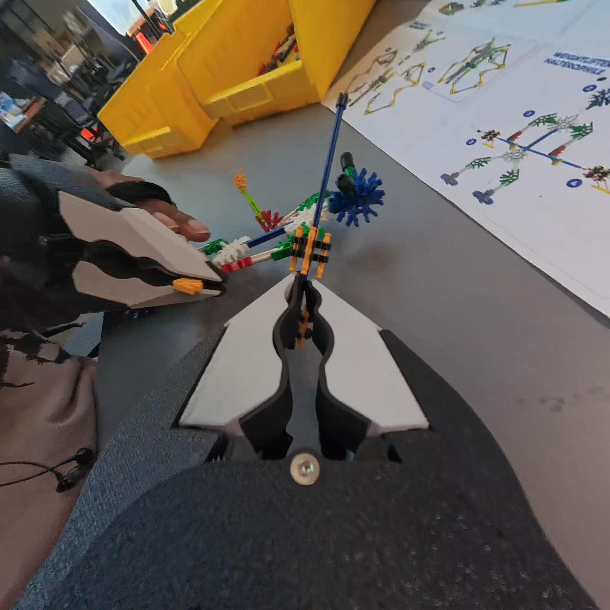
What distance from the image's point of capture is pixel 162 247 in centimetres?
14.1

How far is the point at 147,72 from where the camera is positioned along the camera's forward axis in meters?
0.527

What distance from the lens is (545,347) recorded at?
129 millimetres

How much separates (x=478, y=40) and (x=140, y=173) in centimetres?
60.9

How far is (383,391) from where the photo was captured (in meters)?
0.072

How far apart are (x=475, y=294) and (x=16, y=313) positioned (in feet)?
1.282

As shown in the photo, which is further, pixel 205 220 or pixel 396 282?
pixel 205 220

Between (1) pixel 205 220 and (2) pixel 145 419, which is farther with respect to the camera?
(1) pixel 205 220

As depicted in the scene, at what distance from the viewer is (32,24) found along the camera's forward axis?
396.7 centimetres

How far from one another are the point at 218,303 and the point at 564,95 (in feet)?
1.039

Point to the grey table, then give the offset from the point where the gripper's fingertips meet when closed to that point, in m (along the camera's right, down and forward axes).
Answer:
[445,313], offset (0.086, 0.020, 0.004)

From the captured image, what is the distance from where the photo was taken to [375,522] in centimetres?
4.5

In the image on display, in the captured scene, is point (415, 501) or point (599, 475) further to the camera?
point (599, 475)

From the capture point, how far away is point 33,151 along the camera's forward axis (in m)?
2.732

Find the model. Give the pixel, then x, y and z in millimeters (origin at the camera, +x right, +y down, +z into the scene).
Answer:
(270, 236), at (-25, -50, 188)

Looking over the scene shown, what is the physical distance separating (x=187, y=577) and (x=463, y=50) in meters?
0.390

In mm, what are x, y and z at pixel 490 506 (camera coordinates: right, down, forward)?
(36, 39, 50)

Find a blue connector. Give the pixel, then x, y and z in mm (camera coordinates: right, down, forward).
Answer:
(356, 201), at (34, -68, 169)

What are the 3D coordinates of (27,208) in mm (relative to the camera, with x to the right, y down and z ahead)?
(-161, -56, 148)

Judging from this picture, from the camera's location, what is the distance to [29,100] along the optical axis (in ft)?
10.351
